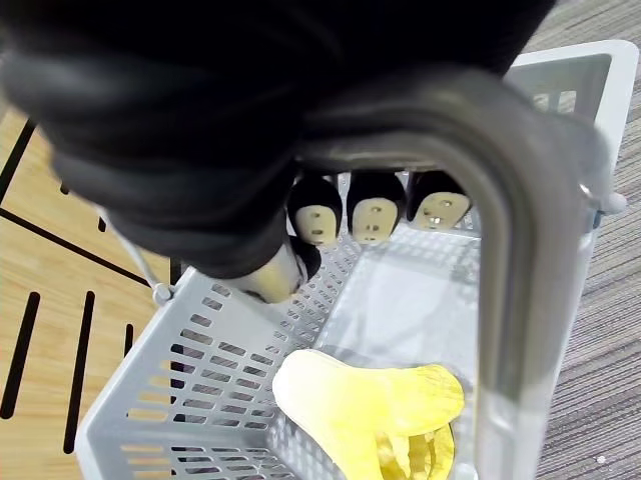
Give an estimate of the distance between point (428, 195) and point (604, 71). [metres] Approximately 0.172m
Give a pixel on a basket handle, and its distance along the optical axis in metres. (511, 251), 0.058m
